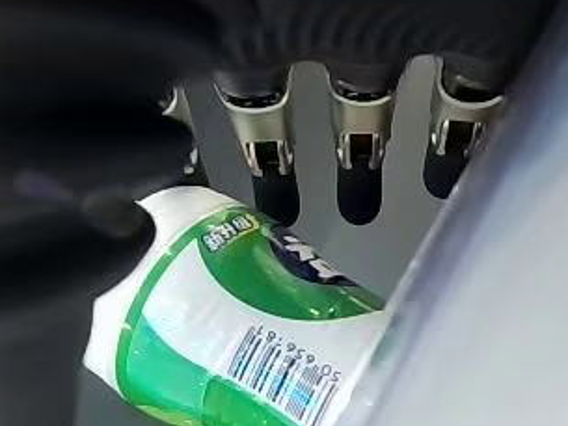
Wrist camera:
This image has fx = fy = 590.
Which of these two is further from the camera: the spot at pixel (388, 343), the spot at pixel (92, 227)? the spot at pixel (388, 343)
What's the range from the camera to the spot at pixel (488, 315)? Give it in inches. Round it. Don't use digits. three inches
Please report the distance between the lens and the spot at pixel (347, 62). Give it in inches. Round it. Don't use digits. three inches
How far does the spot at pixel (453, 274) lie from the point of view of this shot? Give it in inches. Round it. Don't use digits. three inches
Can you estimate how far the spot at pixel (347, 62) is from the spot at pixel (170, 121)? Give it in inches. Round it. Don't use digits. one inch
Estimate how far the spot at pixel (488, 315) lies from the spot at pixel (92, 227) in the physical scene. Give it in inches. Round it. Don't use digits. two inches
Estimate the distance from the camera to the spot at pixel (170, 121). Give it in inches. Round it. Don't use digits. three inches
